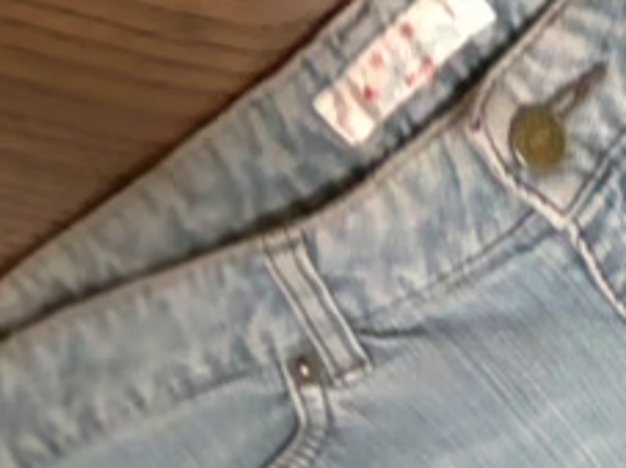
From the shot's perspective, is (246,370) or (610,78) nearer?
(610,78)

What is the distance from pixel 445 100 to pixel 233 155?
0.061 m

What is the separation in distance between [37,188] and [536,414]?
169 millimetres

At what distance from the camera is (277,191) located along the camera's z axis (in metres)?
0.254

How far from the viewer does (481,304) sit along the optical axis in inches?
10.76

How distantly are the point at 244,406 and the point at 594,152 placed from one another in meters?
0.129

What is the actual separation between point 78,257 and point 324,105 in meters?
0.083

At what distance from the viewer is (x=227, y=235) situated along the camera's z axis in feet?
0.846

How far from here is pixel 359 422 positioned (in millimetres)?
286

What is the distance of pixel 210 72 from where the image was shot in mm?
239

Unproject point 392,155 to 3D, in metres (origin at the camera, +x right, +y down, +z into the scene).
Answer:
(0.022, -0.022, 0.253)

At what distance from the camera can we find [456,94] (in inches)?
9.75

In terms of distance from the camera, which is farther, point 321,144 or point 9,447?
point 9,447

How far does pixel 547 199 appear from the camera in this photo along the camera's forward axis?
0.262m

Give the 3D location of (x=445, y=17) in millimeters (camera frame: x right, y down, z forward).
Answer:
(35, -58, 239)

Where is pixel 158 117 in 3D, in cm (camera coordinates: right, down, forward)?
(-4.2, -3.2, 24.2)

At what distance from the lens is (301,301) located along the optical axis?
0.268 metres

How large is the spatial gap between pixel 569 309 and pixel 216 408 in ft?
0.367

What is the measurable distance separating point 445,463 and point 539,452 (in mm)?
30

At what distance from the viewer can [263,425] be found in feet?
0.930

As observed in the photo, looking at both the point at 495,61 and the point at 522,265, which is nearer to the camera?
the point at 495,61
